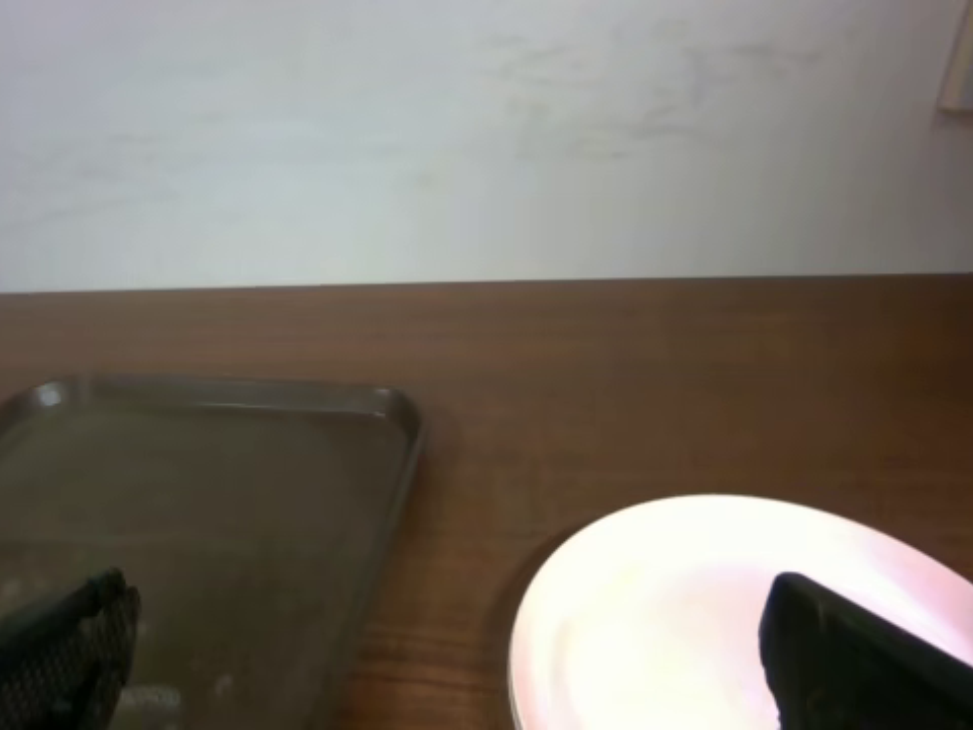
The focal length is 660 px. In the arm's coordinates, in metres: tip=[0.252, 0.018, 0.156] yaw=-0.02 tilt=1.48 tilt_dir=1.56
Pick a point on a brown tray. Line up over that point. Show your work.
Brown tray: pixel (221, 485)
Where the gripper would land: below the image
Offset right in the image ≈ -0.143 m
Offset up in the image ≈ 0.232 m
Image right, in the arm's axes = (cos(yaw), sin(yaw)) = (cos(-0.02), sin(-0.02)) = (1.000, -0.020)
Image up, in the arm's axes = (-sin(yaw), cos(yaw)) = (0.020, 1.000)
Move = offset right × image right + offset up × image up = -0.143 × (1.000, -0.020) + 0.232 × (0.020, 1.000) = (-0.138, 0.235) m
Goal = tip + move = (0.252, 0.018) + (-0.138, 0.235) = (0.114, 0.253) m
Length of the move = √((-0.138)² + 0.235²) = 0.273 m
Lined up before moving (within 0.02 m)? 0.273 ≥ 0.02, so no
